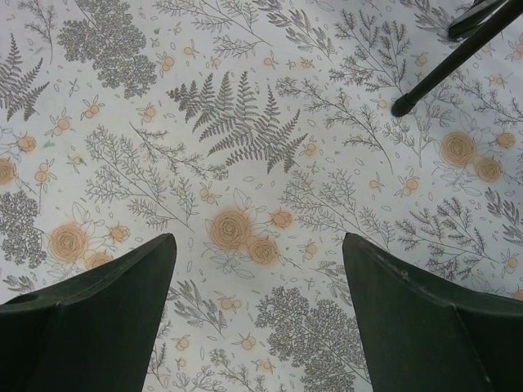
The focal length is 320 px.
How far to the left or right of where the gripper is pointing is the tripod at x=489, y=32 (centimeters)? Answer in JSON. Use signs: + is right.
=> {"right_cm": 17.0}
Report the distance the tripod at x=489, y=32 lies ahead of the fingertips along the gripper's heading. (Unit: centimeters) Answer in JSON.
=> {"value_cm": 16.7}
